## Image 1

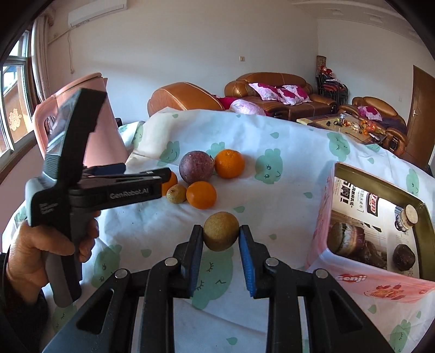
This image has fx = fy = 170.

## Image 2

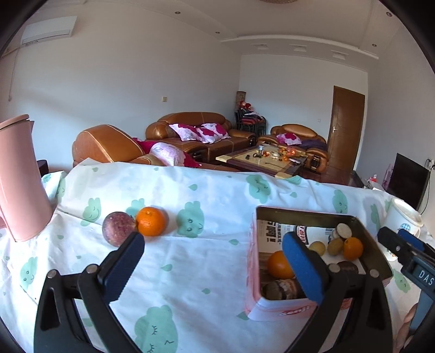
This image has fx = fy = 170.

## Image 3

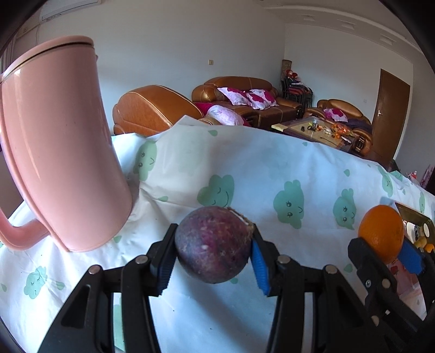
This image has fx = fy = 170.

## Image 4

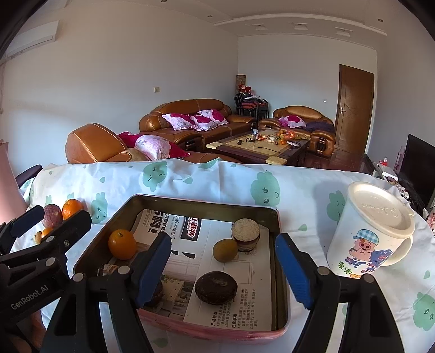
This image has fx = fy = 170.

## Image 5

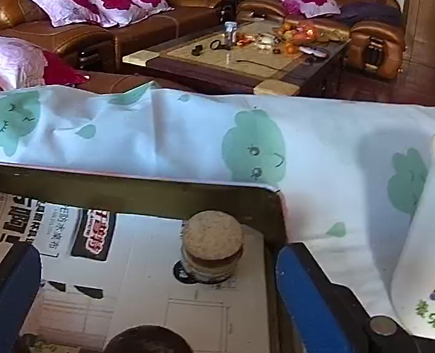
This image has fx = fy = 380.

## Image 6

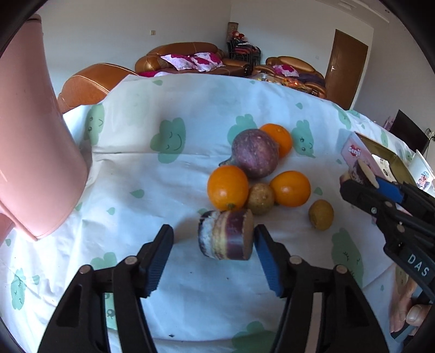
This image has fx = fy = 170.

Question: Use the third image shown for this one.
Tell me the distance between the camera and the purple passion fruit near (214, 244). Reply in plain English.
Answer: Looking through the camera, the purple passion fruit near (214, 244) is about 8.3 centimeters away.

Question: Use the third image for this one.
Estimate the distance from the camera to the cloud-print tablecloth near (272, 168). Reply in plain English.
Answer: The picture puts the cloud-print tablecloth near (272, 168) at a depth of 21.0 centimeters.

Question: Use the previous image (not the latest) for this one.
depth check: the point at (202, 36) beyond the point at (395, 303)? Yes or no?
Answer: Yes

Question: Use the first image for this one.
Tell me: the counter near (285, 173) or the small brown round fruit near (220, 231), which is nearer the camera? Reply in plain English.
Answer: Looking at the counter near (285, 173) and the small brown round fruit near (220, 231), what sits nearer the lens is the small brown round fruit.

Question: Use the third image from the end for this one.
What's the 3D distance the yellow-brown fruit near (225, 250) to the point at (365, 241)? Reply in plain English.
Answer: In the real scene, the yellow-brown fruit near (225, 250) and the point at (365, 241) are separated by 15.0 centimeters, point to point.

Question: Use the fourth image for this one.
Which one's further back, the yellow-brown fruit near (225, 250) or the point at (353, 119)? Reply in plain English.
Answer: Comparing the point at (353, 119) and the yellow-brown fruit near (225, 250), the more distant object is the point at (353, 119).

